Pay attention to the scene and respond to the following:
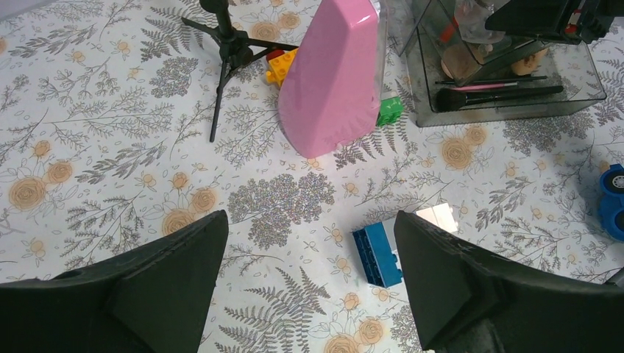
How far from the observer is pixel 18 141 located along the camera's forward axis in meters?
0.384

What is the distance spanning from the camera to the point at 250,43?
38.4 centimetres

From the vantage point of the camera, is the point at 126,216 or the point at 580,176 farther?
the point at 580,176

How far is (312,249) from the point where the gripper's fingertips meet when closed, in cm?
23.8

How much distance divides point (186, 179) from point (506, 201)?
0.412 metres

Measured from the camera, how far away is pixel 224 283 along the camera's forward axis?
1.188 feet

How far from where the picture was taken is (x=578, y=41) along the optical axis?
1.010 ft

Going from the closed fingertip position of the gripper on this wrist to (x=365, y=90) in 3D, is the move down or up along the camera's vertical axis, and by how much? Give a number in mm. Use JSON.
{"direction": "up", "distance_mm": 107}

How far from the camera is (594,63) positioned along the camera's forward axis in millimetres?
438

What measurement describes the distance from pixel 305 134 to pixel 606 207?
386 millimetres

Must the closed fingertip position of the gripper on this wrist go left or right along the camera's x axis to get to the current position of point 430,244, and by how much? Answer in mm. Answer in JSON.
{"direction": "right", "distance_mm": 41}

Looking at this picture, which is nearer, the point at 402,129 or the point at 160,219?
the point at 160,219

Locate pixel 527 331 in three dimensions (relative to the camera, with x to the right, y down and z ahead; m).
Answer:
(0.040, 0.028, 0.058)

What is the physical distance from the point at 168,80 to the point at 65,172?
16.9 centimetres

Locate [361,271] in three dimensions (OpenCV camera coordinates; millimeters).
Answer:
(57, 109, 377)

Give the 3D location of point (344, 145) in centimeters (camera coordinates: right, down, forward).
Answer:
(4.0, -4.4, 41.3)

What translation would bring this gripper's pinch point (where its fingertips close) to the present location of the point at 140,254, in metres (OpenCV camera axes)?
(-0.048, 0.003, -0.058)

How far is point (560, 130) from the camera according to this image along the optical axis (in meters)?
0.445

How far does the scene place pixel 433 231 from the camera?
11.2 cm

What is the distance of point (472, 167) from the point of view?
0.421 m

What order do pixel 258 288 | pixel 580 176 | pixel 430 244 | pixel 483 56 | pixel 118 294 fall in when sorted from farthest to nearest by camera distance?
pixel 580 176, pixel 483 56, pixel 258 288, pixel 430 244, pixel 118 294

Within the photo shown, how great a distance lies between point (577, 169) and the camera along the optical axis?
43.2cm

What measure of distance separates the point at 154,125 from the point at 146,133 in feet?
0.047

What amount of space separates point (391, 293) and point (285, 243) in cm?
13.8

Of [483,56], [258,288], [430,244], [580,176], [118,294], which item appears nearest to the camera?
[118,294]

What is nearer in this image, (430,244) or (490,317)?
(490,317)

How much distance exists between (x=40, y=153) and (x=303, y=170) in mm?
323
